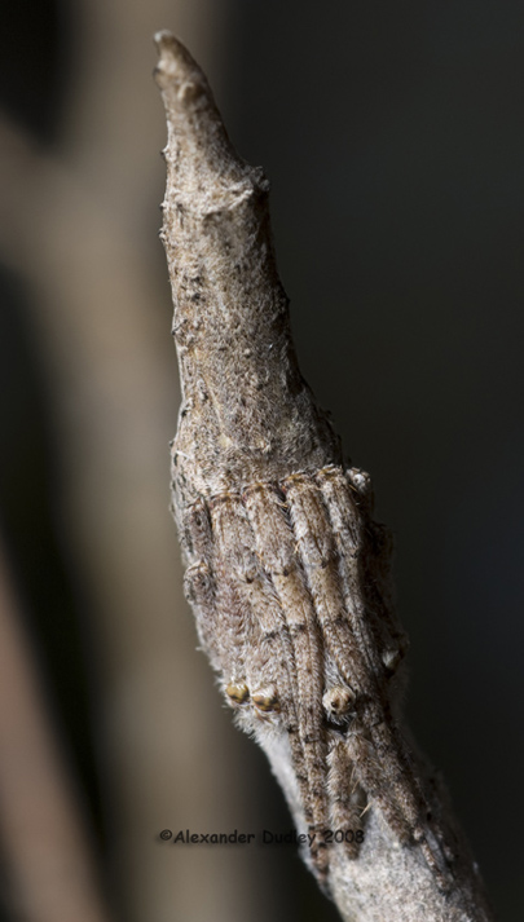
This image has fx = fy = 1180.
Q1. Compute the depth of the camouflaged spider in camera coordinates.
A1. 0.061 m.

